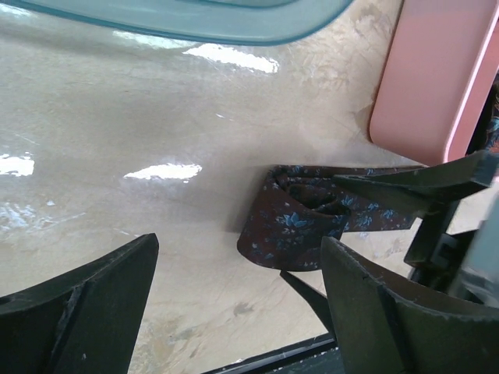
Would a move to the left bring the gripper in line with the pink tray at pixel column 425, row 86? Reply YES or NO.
NO
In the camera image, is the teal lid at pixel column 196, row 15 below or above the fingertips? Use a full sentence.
In the camera image, the teal lid at pixel column 196, row 15 is above the fingertips.
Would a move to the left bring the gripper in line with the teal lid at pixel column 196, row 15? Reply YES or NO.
YES
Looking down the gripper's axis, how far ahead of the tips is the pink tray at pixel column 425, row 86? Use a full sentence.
The gripper's remaining advance to be level with the pink tray at pixel column 425, row 86 is 5.2 inches.
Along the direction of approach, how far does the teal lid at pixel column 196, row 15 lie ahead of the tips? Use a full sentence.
The teal lid at pixel column 196, row 15 lies ahead of the gripper tips, along the gripper axis, by 1.8 inches.
